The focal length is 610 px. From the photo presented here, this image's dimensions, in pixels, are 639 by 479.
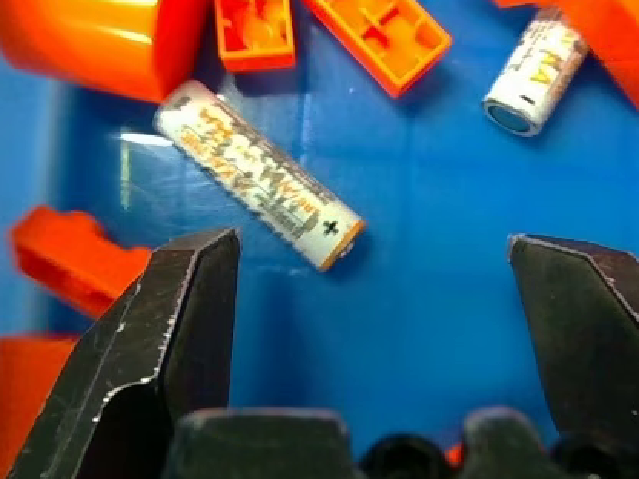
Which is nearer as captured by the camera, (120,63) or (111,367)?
(111,367)

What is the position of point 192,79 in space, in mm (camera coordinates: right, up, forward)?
(-27, 34, 129)

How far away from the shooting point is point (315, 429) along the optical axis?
0.190 ft

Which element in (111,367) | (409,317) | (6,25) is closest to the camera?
(111,367)

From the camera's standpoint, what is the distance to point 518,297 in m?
0.126

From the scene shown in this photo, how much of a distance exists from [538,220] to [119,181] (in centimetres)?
8.9

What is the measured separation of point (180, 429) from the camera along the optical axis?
0.057 m

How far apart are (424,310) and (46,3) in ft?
0.295

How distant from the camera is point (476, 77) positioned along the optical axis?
0.435ft

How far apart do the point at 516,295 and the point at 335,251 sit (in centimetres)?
4.1

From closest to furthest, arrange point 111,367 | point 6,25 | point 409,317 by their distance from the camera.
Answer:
point 111,367, point 6,25, point 409,317

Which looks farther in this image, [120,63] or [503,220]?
[503,220]

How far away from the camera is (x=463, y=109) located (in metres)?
0.132

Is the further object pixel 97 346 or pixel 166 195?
pixel 166 195

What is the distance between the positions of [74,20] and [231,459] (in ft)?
0.268

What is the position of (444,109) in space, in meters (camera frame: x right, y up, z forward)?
(0.027, 0.028, 0.131)

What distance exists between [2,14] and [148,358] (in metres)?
0.071

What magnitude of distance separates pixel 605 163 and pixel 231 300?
0.285 feet

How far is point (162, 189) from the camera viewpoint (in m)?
0.126

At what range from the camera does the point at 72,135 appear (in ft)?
0.408

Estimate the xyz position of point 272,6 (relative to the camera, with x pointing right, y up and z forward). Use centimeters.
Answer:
(-1.0, 4.8, 12.4)

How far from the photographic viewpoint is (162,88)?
0.112 m

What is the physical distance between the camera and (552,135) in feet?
0.434
